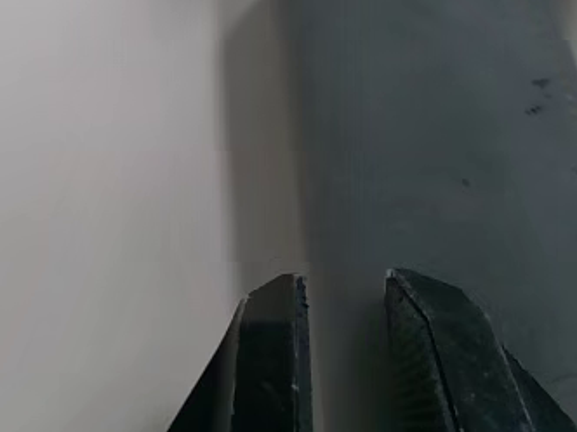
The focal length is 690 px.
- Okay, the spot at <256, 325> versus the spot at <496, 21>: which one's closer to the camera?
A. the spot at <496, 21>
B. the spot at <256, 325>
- B
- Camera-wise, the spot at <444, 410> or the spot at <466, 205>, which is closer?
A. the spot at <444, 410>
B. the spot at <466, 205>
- A
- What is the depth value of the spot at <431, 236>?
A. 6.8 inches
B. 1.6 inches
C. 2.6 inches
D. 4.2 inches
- D
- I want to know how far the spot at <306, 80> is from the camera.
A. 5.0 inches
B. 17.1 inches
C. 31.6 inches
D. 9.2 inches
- A
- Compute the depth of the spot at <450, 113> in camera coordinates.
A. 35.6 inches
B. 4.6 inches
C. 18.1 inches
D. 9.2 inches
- B
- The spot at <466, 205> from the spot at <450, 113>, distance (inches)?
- 0.7 inches.
